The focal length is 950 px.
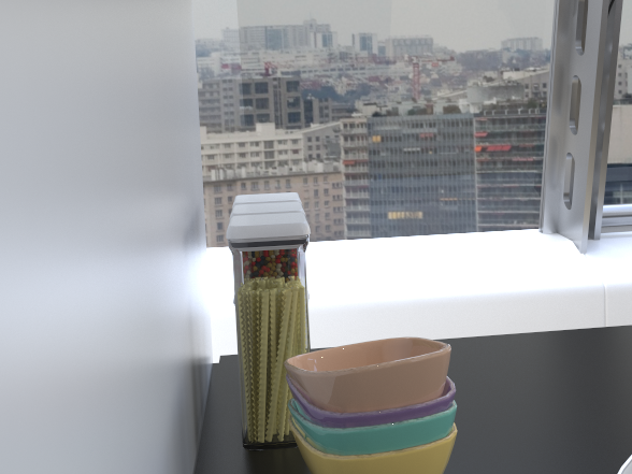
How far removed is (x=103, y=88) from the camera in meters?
0.70

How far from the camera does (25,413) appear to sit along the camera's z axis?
45 cm

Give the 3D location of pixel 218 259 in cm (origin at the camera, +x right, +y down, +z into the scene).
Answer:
(-35, 8, 347)

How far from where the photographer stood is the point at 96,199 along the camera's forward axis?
65 cm

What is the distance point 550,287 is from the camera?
321 centimetres

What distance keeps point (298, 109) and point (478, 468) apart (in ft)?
7.63

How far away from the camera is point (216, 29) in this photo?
3.28 m

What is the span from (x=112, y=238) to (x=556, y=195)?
3085mm

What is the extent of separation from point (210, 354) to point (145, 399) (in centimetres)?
89

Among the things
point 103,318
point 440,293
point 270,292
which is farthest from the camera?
point 440,293

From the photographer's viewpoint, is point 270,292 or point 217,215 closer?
point 270,292

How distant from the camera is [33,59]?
1.61ft

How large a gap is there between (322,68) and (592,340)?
72.5 inches

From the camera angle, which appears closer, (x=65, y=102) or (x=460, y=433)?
(x=65, y=102)

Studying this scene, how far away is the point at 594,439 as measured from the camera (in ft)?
4.28

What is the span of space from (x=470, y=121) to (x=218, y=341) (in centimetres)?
121

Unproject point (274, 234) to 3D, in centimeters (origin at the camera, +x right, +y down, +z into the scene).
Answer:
(-5, 0, 129)

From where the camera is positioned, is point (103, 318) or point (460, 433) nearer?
point (103, 318)

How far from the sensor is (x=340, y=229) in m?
3.64

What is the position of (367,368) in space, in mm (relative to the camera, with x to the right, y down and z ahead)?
(55, 140, 1032)

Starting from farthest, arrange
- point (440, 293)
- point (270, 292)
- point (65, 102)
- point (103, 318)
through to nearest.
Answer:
1. point (440, 293)
2. point (270, 292)
3. point (103, 318)
4. point (65, 102)

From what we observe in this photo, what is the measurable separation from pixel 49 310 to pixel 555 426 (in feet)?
3.30

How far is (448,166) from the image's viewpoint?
11.7ft
